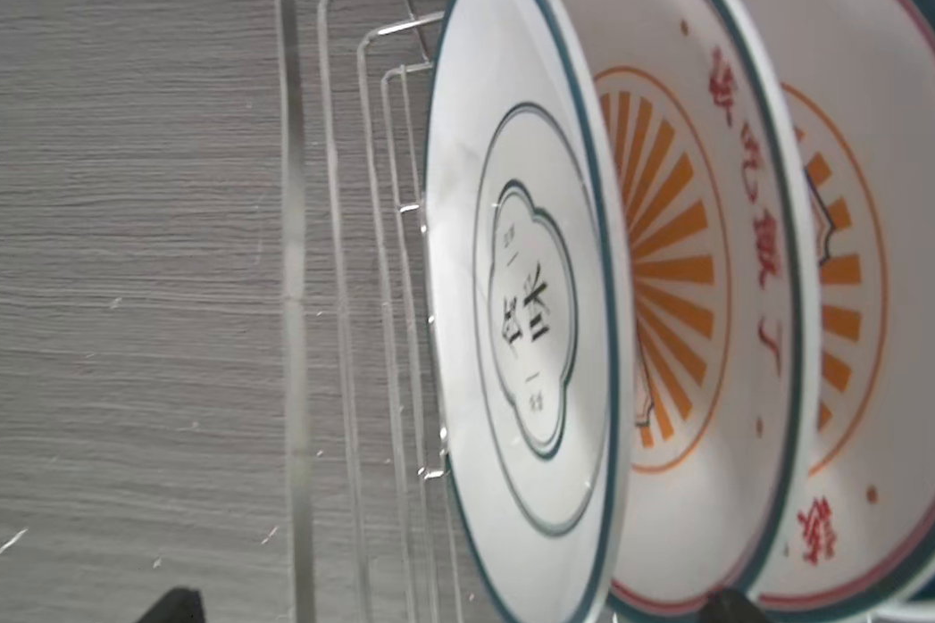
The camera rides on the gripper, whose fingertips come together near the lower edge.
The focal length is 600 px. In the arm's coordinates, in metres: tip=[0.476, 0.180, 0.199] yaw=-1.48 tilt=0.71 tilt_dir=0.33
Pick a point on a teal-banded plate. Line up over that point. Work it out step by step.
Teal-banded plate: at (521, 204)
Where the gripper would land: (505, 527)
Offset right in the image ≈ 0.009 m
Offset up in the image ≈ 0.084 m
Image right, in the arm's axes = (cos(yaw), sin(yaw)) = (cos(-1.48), sin(-1.48)) = (0.091, -0.996)
Image up, in the arm's axes = (-sin(yaw), cos(yaw)) = (0.996, 0.091)
Move = offset right · image right + offset up · image up = 0.009 · (0.091, -0.996) + 0.084 · (0.996, 0.091) = (0.084, -0.001) m
Goal = tip + move = (0.476, 0.180) + (0.084, -0.001) = (0.560, 0.179) m
Distance to move = √(0.084² + (-0.001)²) = 0.084 m
Lined up to begin with (within 0.02 m)? 0.084 ≥ 0.02, so no
